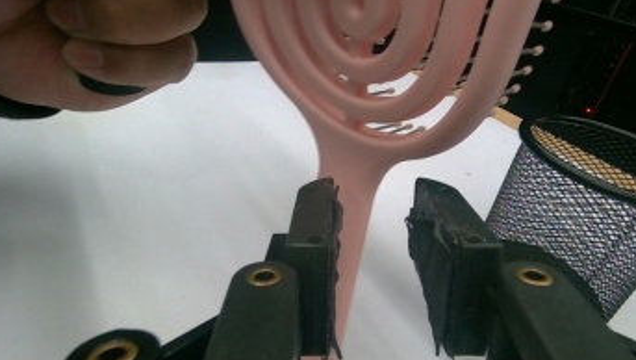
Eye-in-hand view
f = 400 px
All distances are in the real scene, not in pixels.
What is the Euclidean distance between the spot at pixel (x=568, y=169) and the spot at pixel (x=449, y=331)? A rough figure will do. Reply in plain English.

roughly 12 centimeters

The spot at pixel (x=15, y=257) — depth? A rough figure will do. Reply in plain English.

I'd estimate 21 centimeters.

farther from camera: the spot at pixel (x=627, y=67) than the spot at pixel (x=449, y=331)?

yep

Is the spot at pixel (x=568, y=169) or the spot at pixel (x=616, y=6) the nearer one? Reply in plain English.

The spot at pixel (x=568, y=169) is closest.

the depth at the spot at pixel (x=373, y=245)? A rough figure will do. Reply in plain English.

Roughly 26 centimeters from the viewpoint.

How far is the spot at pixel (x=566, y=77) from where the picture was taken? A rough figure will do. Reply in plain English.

I'd estimate 135 centimeters.

